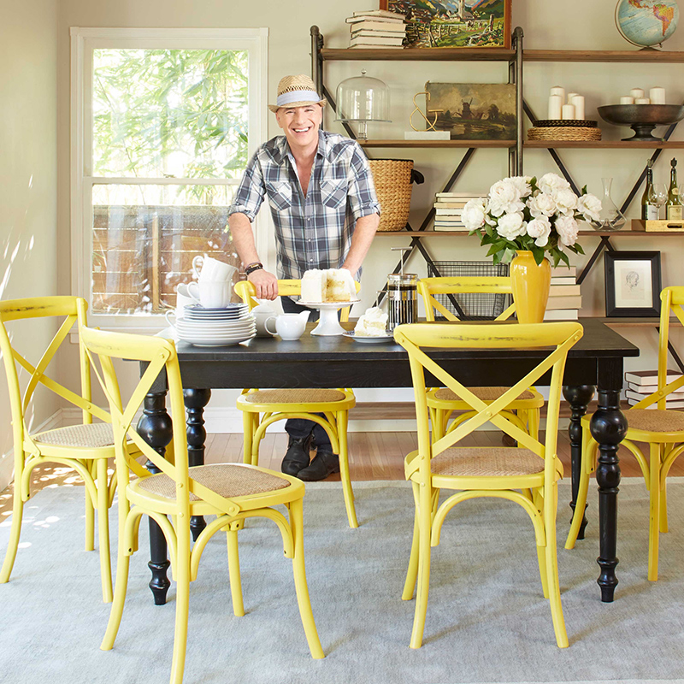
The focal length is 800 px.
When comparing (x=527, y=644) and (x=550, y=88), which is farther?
(x=550, y=88)

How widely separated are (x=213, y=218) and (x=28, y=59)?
1209mm

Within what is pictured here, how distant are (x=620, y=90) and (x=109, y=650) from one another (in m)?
3.82

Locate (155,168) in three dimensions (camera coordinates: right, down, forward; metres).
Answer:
(-1.03, -0.96, 4.42)

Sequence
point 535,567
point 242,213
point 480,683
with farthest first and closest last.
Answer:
point 242,213 > point 535,567 > point 480,683

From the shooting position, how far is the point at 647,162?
14.4 feet

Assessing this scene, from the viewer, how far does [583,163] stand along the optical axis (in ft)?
14.4

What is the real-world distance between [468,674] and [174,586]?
3.16 feet

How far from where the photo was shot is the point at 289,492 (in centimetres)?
194

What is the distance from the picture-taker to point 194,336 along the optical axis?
226 cm

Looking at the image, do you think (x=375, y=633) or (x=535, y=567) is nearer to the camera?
(x=375, y=633)

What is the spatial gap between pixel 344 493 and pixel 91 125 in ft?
8.61

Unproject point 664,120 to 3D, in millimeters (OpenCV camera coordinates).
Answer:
(1664, -1144, 4113)

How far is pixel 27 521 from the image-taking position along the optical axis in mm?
2986

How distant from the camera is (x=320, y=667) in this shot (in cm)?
196

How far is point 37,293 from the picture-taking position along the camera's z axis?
400cm

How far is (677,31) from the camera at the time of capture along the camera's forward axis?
4352 millimetres

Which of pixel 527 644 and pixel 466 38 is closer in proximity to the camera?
pixel 527 644

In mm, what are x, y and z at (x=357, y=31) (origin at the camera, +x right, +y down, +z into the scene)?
(80, -1581, 4059)

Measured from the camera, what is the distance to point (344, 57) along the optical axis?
14.0ft

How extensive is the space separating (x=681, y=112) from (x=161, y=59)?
2763 mm

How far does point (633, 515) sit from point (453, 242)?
6.23 feet

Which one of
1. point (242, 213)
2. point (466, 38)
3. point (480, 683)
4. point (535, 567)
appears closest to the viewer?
point (480, 683)
